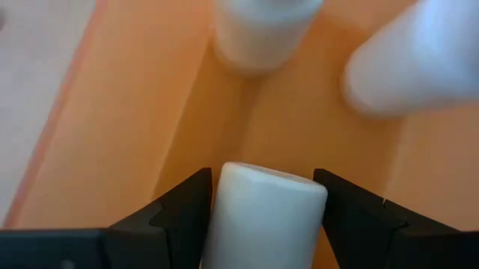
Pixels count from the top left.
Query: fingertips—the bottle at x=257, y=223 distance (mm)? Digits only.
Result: 33
